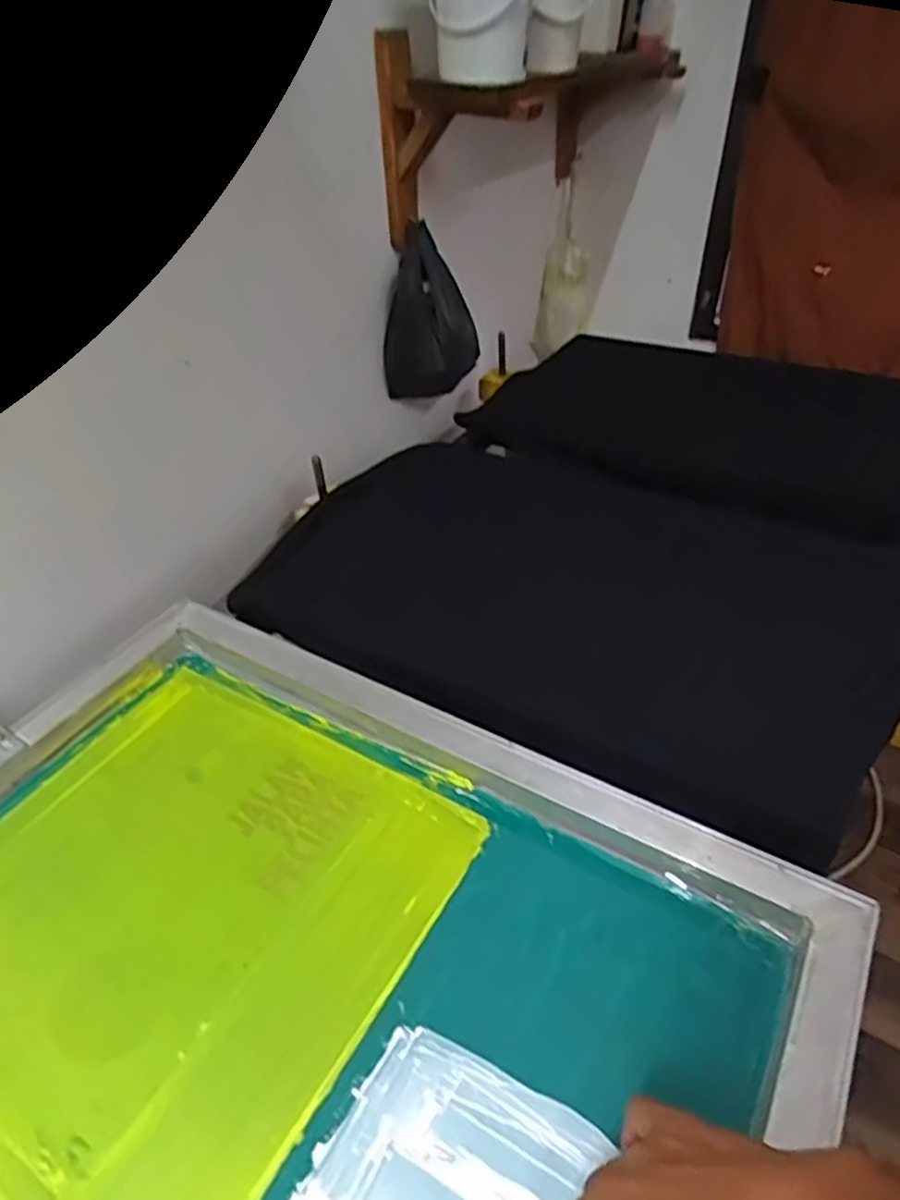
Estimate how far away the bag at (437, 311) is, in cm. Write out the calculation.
Endpoints: (422, 221), (421, 400)
Physical size ≈ 28.0 cm
Apparent size = √((422 - 421)² + (400 - 221)²) = 179 px
Focal length ≈ 720 px
Distance = focal length × physical size / apparent size = 720 × 28.0 / 179 = 112.6 cm
